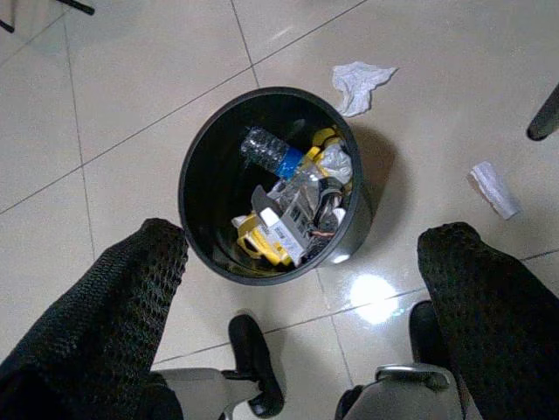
Distance of the spot at (65, 33) from the lens?

roughly 109.4 cm

Now find how far the spot at (387, 155) is from the spot at (38, 17).

roughly 123.9 cm

What's the length of the vector from the spot at (65, 33) to the spot at (486, 266)?

roughly 135.9 cm

The spot at (451, 63) is how far from the camera?

roughly 62.0 cm

Say the depth of the spot at (227, 198).

roughly 58.9 cm

depth from camera for the spot at (486, 266)

roughly 7.2 cm

Tell which is farther away: the spot at (387, 155) or the spot at (38, 17).

the spot at (38, 17)

At what distance from the camera does the spot at (416, 316) appear?

roughly 57.2 cm

